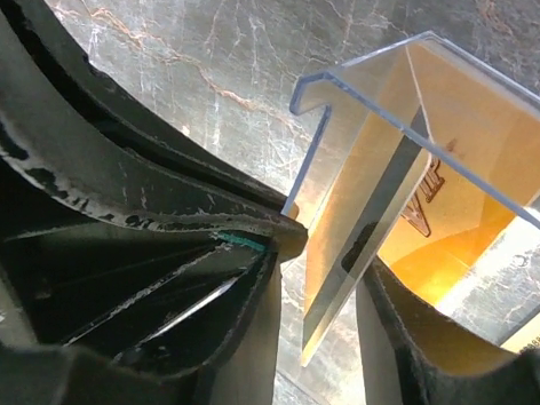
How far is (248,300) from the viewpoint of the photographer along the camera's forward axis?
0.102 m

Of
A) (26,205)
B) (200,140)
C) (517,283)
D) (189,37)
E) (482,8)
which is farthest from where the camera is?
(200,140)

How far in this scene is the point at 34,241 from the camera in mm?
103

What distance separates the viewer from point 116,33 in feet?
0.741

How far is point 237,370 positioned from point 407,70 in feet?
0.356

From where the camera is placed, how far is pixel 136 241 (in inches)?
4.64

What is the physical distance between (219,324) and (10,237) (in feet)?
0.124

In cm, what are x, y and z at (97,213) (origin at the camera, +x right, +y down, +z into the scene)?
(-2.8, 0.2, 8.5)

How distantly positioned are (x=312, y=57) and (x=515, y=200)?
0.270 feet

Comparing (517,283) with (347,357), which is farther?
(347,357)

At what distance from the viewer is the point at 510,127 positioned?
0.136 meters

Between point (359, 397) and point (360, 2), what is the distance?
17.8 centimetres

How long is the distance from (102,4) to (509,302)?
206mm

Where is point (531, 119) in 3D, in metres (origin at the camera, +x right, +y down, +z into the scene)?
(0.075, -0.024, 0.134)

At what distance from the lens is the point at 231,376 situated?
67 millimetres

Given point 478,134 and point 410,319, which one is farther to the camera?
point 478,134

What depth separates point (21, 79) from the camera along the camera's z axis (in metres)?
0.068

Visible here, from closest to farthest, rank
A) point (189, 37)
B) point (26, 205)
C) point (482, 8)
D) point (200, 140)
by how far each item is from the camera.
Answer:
point (26, 205)
point (482, 8)
point (189, 37)
point (200, 140)

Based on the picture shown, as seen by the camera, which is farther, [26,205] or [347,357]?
[347,357]

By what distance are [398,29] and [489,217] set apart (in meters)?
0.064

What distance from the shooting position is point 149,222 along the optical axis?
9.7 cm

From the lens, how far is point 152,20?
20.9cm

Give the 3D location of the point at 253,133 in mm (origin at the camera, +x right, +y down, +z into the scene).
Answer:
(-6, -28, 203)
